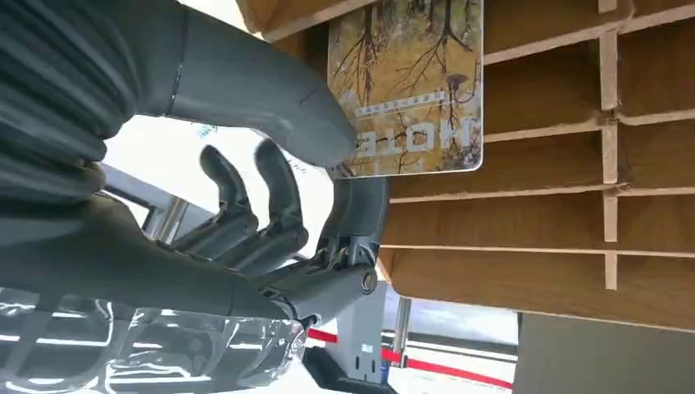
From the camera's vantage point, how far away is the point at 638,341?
0.801 feet

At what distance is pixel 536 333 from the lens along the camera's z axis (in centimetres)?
28.6

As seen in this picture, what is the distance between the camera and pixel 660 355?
23.3 cm

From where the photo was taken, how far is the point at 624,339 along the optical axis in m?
0.249
